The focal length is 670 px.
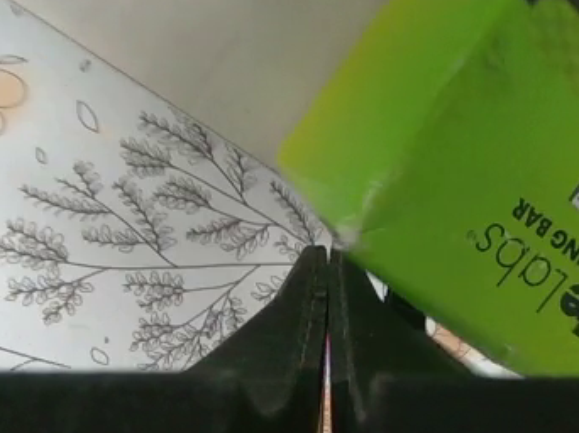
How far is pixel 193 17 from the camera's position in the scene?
0.597ft

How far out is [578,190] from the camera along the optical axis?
0.12 metres

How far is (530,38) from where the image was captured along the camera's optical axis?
109mm

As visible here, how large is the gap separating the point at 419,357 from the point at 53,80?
0.15m

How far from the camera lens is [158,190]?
8.19 inches

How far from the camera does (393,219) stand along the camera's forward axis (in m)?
0.12

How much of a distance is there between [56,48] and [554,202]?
0.471 feet

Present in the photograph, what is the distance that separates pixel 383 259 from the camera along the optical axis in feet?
0.39

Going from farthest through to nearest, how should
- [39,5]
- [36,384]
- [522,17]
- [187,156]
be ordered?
1. [187,156]
2. [39,5]
3. [522,17]
4. [36,384]

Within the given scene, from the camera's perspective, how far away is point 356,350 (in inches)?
3.45

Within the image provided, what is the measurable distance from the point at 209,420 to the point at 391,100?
0.10 m

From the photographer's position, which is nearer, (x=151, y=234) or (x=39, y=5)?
(x=39, y=5)

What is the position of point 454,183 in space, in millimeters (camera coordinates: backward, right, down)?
(-115, 29, -6)

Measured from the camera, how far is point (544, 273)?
12.0cm

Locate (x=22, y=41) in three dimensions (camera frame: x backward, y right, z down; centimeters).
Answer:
(-18.9, -7.5, -4.9)

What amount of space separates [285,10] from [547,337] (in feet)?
0.36

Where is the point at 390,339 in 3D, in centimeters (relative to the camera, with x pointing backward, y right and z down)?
(-9.2, 1.4, 1.7)

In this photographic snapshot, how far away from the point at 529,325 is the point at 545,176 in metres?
0.03

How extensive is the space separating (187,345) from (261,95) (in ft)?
0.29

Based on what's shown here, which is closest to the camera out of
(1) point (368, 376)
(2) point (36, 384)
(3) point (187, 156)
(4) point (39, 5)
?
(2) point (36, 384)

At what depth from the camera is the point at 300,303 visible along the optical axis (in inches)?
4.22

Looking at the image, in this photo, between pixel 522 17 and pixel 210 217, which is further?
pixel 210 217

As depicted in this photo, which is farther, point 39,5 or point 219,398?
point 39,5
